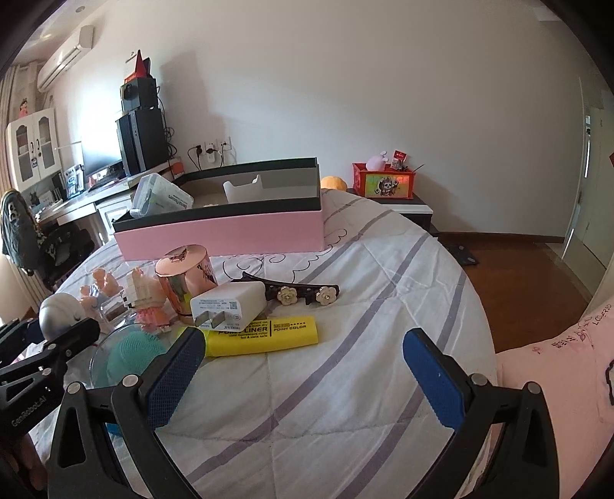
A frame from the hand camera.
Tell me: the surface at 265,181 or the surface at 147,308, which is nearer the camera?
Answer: the surface at 147,308
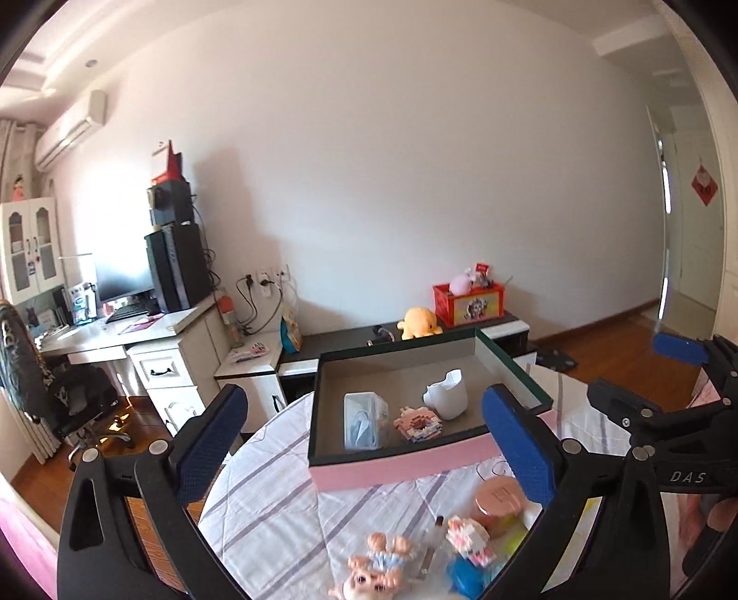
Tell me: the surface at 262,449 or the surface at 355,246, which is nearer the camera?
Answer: the surface at 262,449
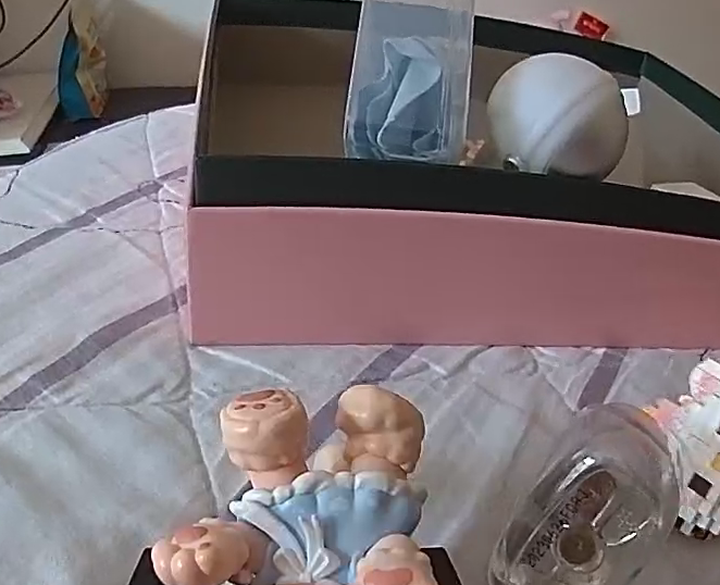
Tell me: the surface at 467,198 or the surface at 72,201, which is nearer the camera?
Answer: the surface at 467,198
